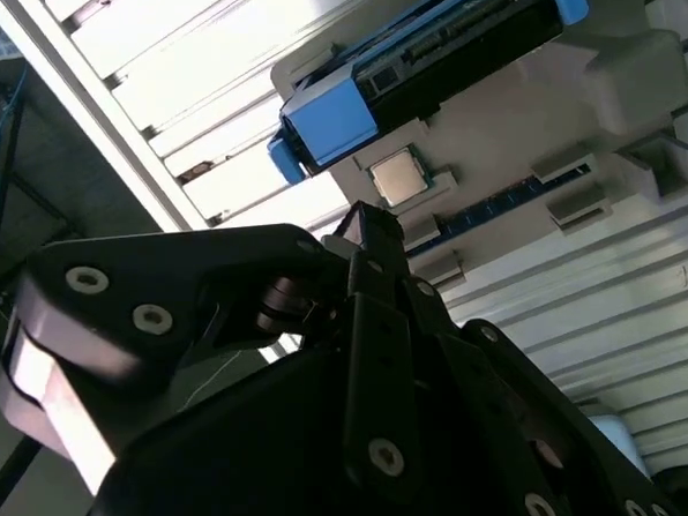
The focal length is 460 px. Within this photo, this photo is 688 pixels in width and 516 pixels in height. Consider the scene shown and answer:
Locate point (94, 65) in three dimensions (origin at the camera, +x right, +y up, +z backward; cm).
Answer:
(-17.0, 13.1, -30.8)

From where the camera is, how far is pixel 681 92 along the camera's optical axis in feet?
0.56

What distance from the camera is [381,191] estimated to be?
32.9 cm

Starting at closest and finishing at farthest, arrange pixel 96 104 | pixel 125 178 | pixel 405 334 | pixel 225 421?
pixel 225 421, pixel 405 334, pixel 96 104, pixel 125 178

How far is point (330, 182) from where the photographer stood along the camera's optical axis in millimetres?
346

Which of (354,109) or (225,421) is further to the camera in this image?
(354,109)

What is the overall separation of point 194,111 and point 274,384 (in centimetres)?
29.2

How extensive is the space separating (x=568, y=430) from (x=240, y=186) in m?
0.30

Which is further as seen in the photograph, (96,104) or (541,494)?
(96,104)

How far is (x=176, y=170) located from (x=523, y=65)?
9.97 inches

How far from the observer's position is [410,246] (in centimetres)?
33.6

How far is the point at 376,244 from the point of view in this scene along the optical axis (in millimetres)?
139

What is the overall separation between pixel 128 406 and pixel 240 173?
29.1 centimetres

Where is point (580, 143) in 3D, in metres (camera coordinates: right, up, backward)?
(0.163, 0.079, -0.317)

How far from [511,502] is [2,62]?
1392mm

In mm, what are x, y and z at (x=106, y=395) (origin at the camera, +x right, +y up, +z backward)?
(-37, -21, -70)

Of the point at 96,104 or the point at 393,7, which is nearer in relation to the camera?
the point at 393,7

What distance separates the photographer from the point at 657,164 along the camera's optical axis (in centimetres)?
30.8

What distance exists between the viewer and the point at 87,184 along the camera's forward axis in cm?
122.7

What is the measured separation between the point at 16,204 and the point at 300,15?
1.29 meters

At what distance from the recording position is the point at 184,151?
0.34 meters

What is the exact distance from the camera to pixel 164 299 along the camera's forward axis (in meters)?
0.08

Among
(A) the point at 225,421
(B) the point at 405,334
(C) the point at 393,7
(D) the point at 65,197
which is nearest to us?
(A) the point at 225,421
